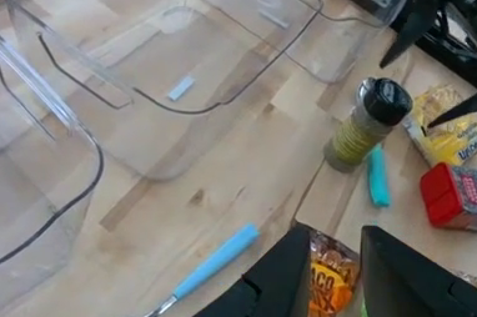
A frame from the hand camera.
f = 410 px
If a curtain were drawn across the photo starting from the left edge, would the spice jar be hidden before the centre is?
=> No
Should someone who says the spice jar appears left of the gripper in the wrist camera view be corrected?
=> Yes
